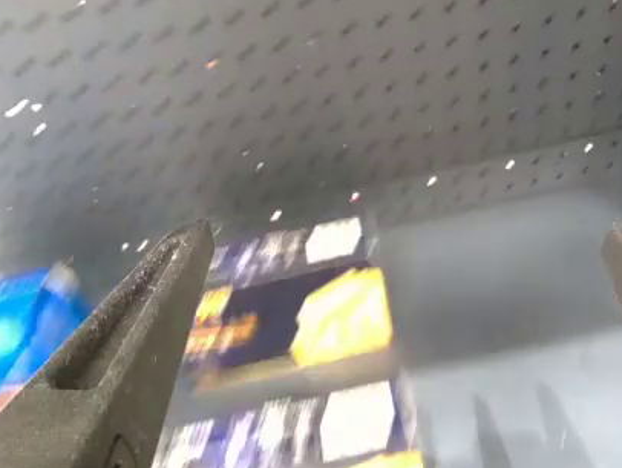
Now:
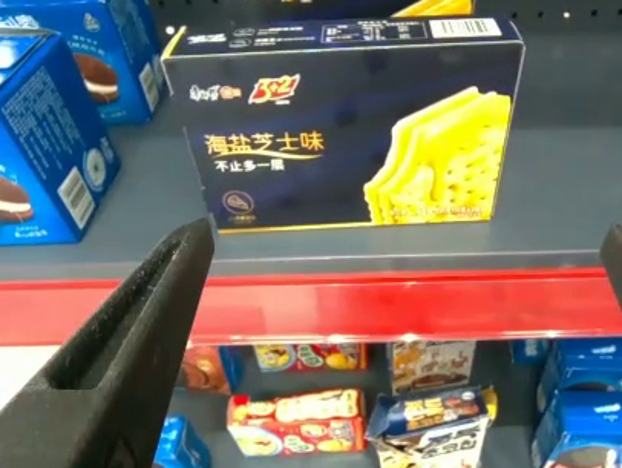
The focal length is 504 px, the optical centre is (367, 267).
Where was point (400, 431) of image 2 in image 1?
out of view
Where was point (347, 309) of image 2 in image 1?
out of view
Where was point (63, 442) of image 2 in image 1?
on the gripper
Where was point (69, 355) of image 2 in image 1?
on the gripper
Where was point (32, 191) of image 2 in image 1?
out of view
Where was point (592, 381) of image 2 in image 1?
out of view
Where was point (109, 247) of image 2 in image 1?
out of view
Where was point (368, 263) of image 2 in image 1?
out of view
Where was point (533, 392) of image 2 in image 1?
out of view
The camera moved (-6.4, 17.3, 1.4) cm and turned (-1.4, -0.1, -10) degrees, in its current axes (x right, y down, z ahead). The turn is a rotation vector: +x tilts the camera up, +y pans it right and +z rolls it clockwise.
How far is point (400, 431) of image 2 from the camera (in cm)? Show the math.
Same point in image 1: out of view, so can't triangulate
Depth ~ 48.5 cm
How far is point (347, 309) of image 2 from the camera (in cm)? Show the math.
Same point in image 1: out of view, so can't triangulate
Depth ~ 28.5 cm
